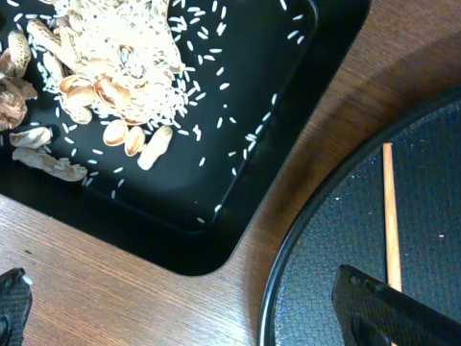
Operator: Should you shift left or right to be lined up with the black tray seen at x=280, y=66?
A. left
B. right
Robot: B
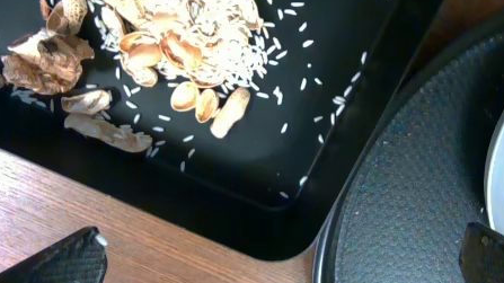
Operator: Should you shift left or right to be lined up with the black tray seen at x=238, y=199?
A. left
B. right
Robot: A
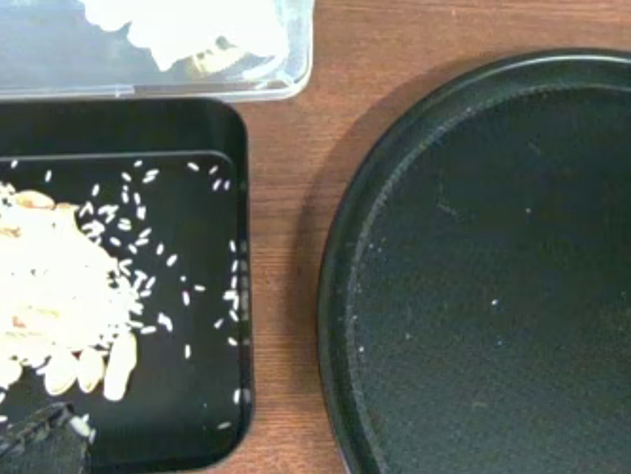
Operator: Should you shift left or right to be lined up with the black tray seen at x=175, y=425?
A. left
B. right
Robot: A
